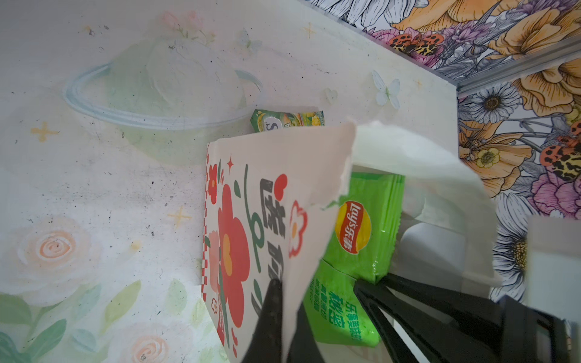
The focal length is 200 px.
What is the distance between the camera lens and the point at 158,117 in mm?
306

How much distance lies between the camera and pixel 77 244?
0.258 m

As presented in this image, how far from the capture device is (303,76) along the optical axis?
16.69 inches

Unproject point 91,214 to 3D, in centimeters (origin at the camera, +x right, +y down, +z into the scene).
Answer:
(-25.0, 4.9, 26.6)

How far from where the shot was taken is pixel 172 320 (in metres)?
0.296

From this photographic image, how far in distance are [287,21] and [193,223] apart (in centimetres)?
40.3

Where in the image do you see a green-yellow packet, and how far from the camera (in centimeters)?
[288,121], 36.8 centimeters

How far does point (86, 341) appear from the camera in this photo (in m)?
0.256

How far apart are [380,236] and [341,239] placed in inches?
1.39

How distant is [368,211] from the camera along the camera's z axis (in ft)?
0.545

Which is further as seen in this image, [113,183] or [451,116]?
[451,116]

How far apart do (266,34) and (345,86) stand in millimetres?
201

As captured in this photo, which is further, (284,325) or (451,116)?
(451,116)

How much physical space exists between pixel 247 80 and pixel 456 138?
693 millimetres

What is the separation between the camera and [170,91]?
31.6cm

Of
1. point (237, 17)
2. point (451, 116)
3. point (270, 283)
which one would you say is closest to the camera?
point (270, 283)

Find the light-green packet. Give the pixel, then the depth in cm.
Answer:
(362, 232), 16.8 cm

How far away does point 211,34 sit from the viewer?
34.9cm

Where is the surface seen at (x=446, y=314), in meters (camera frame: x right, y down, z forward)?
(0.111, 0.089, 0.139)
